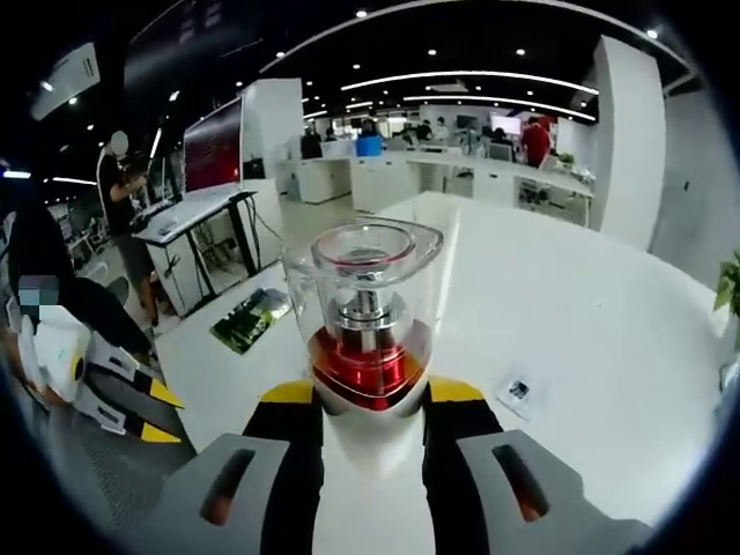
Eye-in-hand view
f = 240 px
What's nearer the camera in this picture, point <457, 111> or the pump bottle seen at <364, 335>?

the pump bottle seen at <364, 335>

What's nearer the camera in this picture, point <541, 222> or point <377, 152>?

point <541, 222>

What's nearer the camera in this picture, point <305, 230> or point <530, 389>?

point <530, 389>

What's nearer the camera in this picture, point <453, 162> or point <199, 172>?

point <199, 172>

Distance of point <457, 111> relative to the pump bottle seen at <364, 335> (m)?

5.99 metres

